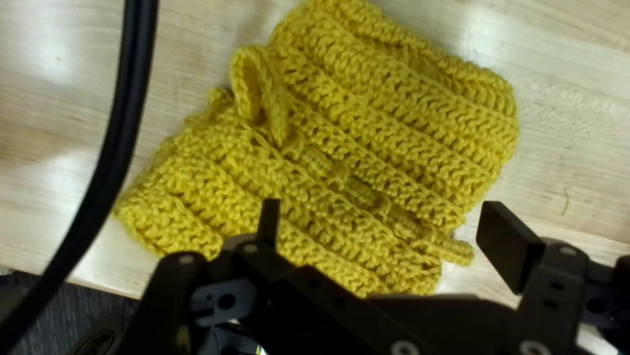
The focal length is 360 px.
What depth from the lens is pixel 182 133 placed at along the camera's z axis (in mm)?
183

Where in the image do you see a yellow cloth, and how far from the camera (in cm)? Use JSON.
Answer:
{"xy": [345, 163], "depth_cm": 19.3}

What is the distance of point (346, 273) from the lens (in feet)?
0.632

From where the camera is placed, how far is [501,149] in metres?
0.196

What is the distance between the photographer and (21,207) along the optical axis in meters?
0.231

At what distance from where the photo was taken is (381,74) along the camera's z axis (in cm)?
17.5

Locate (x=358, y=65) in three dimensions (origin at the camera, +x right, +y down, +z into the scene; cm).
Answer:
(2.1, -5.6, 17.8)

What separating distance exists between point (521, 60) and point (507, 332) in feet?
0.578

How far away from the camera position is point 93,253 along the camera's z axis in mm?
239

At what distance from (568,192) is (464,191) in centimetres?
7.9

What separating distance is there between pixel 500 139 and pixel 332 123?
0.293 feet

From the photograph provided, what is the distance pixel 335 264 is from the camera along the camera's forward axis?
0.188 meters

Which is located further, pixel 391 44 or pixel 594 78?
pixel 594 78

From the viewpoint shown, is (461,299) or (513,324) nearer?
(513,324)

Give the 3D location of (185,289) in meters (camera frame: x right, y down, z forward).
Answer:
(-0.035, 0.029, 0.095)

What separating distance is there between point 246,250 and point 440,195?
0.410ft

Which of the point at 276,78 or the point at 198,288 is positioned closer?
the point at 198,288

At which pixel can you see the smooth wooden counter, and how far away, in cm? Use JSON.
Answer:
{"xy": [566, 147], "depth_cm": 21.4}

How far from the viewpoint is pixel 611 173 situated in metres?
0.218
